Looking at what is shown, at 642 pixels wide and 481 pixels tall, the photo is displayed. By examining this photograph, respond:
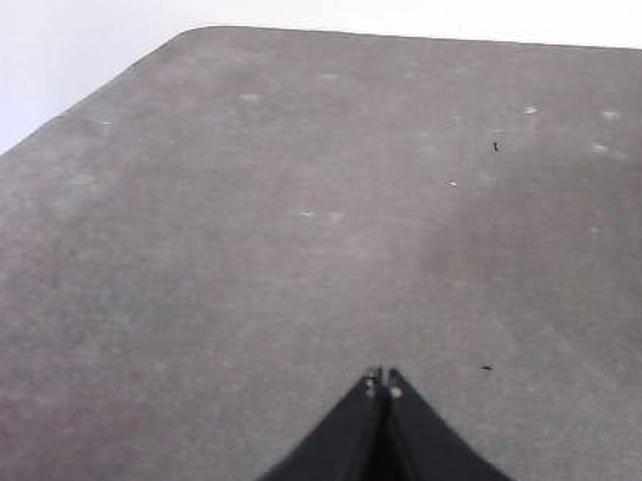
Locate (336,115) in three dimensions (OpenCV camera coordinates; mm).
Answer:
(12, -100, 558)

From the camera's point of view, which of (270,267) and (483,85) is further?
(483,85)

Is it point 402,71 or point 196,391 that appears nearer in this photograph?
point 196,391

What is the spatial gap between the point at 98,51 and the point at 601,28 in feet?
1.796

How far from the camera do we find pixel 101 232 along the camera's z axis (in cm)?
41.4

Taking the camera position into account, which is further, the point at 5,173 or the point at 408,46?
the point at 408,46

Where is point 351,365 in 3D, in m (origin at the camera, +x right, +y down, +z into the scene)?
(0.014, 0.056, 0.309)

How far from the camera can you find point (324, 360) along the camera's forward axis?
0.311 meters

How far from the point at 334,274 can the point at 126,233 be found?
0.419 feet

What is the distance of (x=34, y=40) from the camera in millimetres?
808

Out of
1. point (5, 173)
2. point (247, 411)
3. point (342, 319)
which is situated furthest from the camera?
point (5, 173)

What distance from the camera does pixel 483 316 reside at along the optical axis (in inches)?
13.15

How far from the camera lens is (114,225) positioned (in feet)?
1.373

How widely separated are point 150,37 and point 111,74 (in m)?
0.068

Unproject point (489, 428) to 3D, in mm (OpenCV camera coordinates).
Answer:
(68, 76, 274)

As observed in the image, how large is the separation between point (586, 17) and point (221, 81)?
0.384 meters

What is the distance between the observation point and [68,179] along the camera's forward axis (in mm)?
472

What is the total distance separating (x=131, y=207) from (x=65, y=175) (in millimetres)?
70

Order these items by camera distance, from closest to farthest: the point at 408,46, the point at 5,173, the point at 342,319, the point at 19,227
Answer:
the point at 342,319, the point at 19,227, the point at 5,173, the point at 408,46

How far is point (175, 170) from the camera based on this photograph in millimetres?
479

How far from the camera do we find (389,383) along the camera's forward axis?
121mm

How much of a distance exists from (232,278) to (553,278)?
170 millimetres

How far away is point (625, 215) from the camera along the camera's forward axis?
41.3cm
